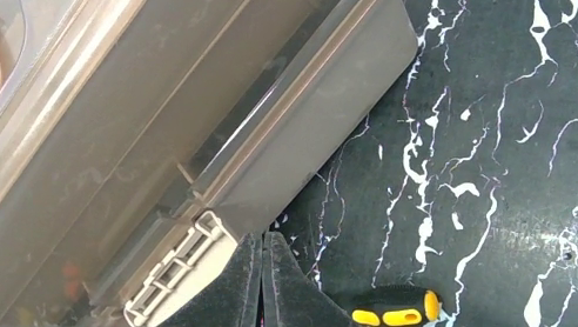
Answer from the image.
what depth is the spot at (226,200) at
I need it in centimetres.
28.7
What's the camera depth reading for the spot at (220,148)? I need it in centimetres.
27.3
How far away does the spot at (87,140) sit from the point where this was shot? I need it in centimetres.
22.5
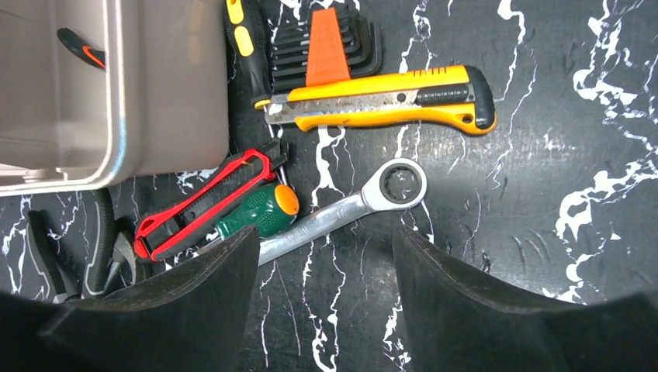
what depth is the spot at (5,138) at
I need it in centimetres.
27.2
What's the camera depth reading for the spot at (296,259)? I need it in centimetres.
24.3
How far away does the spot at (327,163) sit from the point where this was shot? I need it in centimetres.
23.4
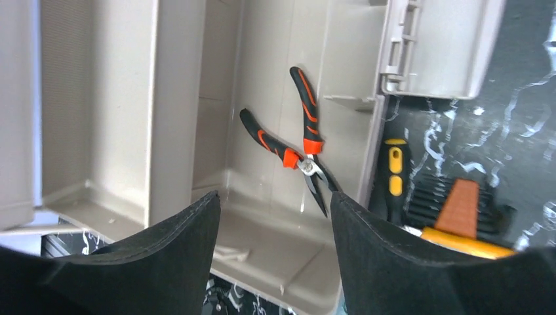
what depth is the spot at (168,239) at
I need it in centimetres.
8.3
What's the camera depth reading for the spot at (381,226)? I need it in centimetres.
9.5
How far away does the spot at (393,291) sit from the point where this was shot? I need it in centimetres.
6.8
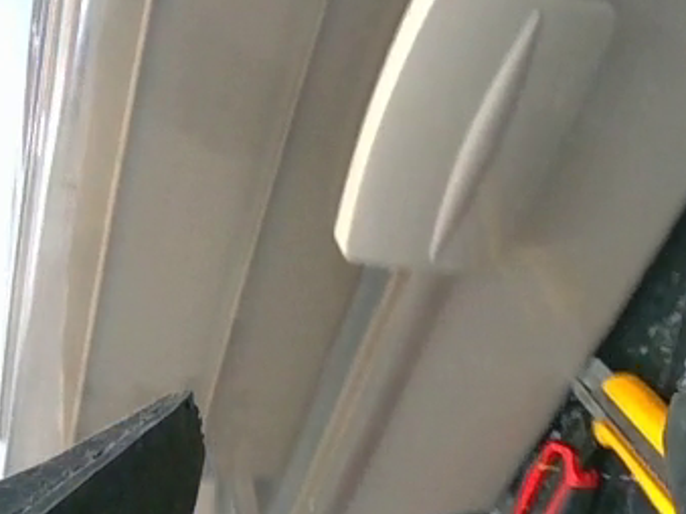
what depth is the spot at (120,211) at
I need it in centimetres.
25.5
What's the camera depth reading for the spot at (417,181)? I need it in centimetres.
23.9
How far away does the spot at (466,181) sit from the point where this was shot? I need it in centimetres.
24.2
